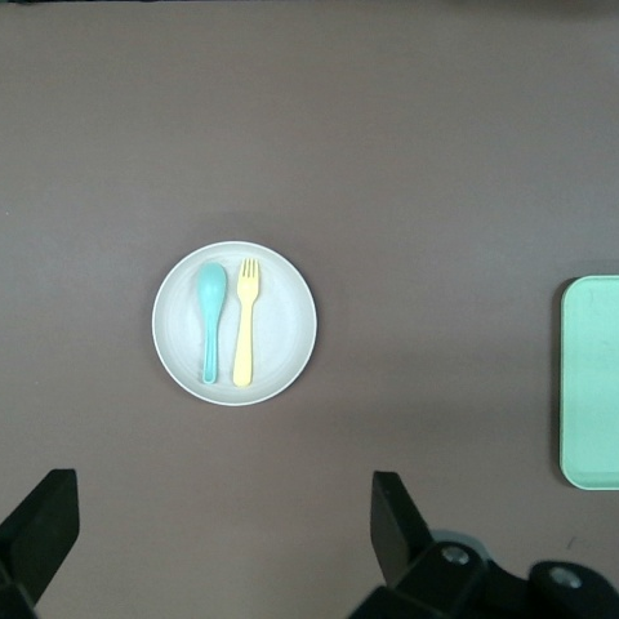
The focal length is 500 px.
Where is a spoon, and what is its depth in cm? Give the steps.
Pixel: (210, 276)
Endpoints: (212, 263), (212, 383)
Span in pixels = 383 − 263 = 120 px
Real span ≈ 14.7 cm
Depth = focal length × real span ÷ span in pixels = 500 × 14.7 ÷ 120 = 61.2 cm
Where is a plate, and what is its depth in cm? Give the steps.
Pixel: (285, 308)
Endpoints: (152, 323), (316, 323)
Span in pixels = 316 − 152 = 164 px
Real span ≈ 20.0 cm
Depth = focal length × real span ÷ span in pixels = 500 × 20.0 ÷ 164 = 61.0 cm
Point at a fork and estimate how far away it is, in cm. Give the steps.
Pixel: (248, 276)
Endpoints: (242, 386), (249, 259)
Span in pixels = √((249 − 242)² + (386 − 259)²) = 127 px
Real span ≈ 15.6 cm
Depth = focal length × real span ÷ span in pixels = 500 × 15.6 ÷ 127 = 61.4 cm
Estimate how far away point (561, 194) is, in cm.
61.0
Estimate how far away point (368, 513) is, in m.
0.62
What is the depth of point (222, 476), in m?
0.62
